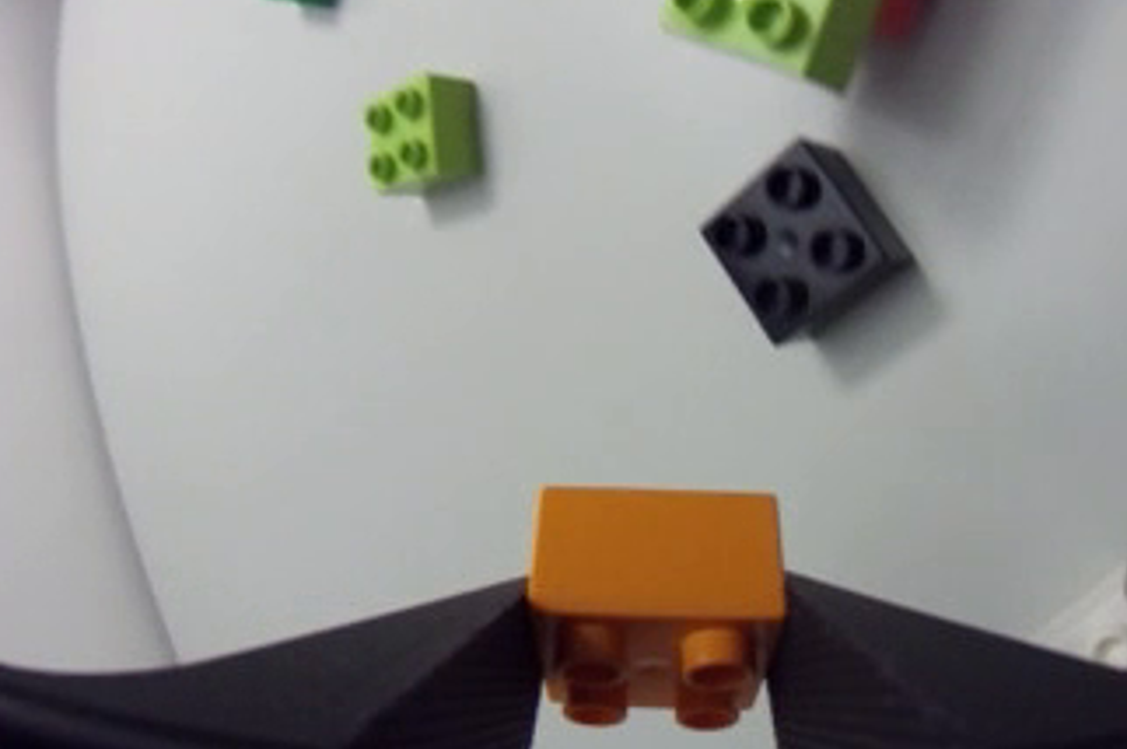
Operator: If a cloth is pulled across the picture starting from the left edge, which gets covered first: the small lime brick located at (414, 131) or the black brick located at (810, 243)?
Robot: the small lime brick
Operator: Excluding the object nearer the left edge of the view, which one remains, the small lime brick located at (414, 131) or the black brick located at (810, 243)?
Robot: the black brick
